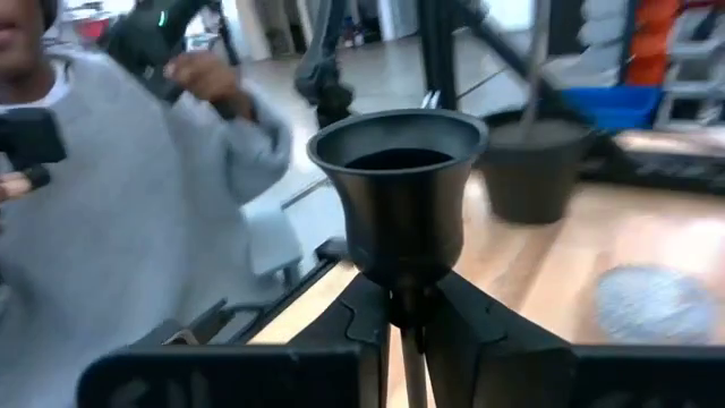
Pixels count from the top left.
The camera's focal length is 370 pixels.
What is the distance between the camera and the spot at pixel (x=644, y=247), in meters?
0.339 m
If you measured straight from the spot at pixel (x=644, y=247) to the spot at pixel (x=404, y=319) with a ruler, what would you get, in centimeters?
35.7 cm
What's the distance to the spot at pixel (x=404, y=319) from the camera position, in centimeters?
8.6 cm
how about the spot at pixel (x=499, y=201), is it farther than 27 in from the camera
Nope
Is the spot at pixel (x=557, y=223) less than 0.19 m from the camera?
Nope
